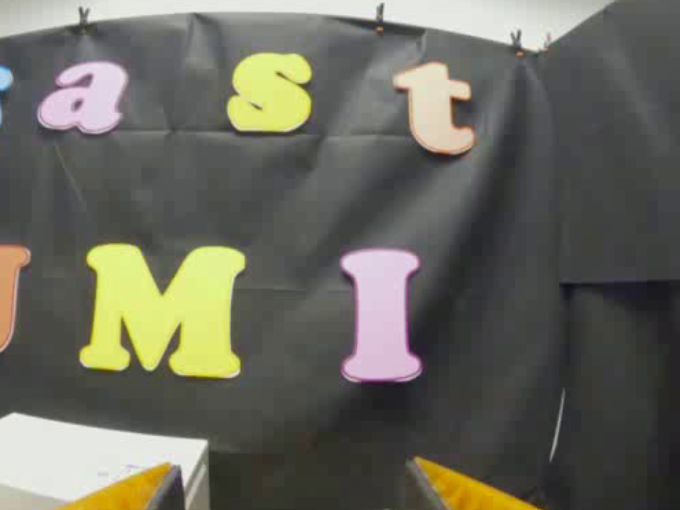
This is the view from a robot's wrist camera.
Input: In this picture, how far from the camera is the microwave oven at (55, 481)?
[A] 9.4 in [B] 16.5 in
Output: [B]
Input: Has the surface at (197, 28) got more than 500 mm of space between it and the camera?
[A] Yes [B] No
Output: [A]
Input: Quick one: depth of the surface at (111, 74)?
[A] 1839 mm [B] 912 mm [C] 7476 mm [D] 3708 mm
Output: [B]
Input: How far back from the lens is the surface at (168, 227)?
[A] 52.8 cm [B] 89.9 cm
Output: [B]
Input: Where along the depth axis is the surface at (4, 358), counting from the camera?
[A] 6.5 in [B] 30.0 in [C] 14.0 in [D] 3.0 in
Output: [B]
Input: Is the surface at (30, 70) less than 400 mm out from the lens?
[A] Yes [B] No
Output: [B]
